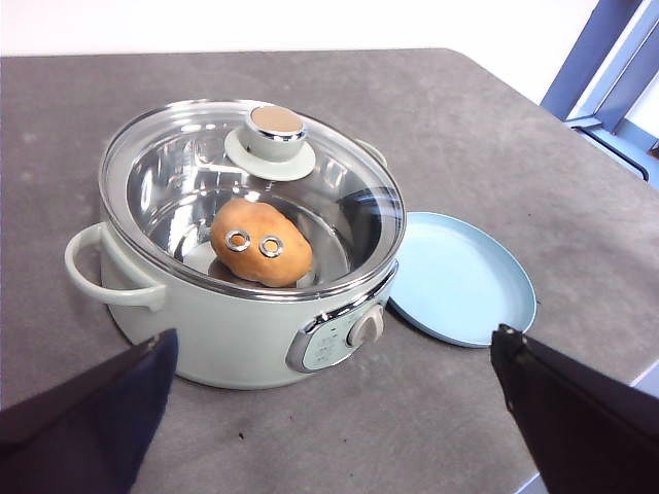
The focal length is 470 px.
- fingertip plane to the orange-brown potato @ <261, 241>: 9.3 inches
- the orange-brown potato @ <261, 241> offset left or right of the fingertips: left by 2.4 inches
- the steamer @ <248, 297> forward separation from fingertips along the tool axis: 5.9 inches
- L/R of the steamer @ <248, 297> w.r.t. gripper: left
